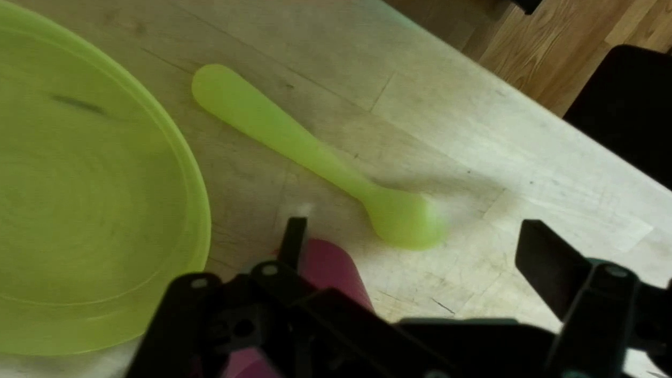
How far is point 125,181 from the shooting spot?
0.642ft

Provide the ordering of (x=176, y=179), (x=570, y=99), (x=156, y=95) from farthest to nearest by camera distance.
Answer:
(x=570, y=99), (x=176, y=179), (x=156, y=95)

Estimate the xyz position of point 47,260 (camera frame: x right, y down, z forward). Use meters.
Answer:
(-0.155, 0.039, 0.212)

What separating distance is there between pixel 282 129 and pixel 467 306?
17.1cm

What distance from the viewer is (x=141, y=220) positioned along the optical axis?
0.678ft

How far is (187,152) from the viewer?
6.65 inches

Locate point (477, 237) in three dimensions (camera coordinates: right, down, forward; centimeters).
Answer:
(8.4, 2.9, 23.3)

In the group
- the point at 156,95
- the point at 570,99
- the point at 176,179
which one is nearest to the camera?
the point at 156,95

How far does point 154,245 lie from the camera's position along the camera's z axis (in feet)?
0.704

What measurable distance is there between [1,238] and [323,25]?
0.197 m

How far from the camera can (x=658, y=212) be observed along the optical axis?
0.236m

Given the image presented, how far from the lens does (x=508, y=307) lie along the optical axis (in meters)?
0.263

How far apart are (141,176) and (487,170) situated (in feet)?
0.589

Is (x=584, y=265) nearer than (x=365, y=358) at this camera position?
No

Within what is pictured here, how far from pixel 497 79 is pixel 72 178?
21.3 cm

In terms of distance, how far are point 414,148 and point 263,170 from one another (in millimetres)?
78

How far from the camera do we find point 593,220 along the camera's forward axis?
0.235 m

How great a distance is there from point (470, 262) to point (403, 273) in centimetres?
4.2

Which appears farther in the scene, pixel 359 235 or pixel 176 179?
pixel 359 235

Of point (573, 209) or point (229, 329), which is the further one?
point (573, 209)

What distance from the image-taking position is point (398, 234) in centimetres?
22.1

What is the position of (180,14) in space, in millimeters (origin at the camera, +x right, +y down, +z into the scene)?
(-65, -73, 164)

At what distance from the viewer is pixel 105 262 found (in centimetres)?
21.6
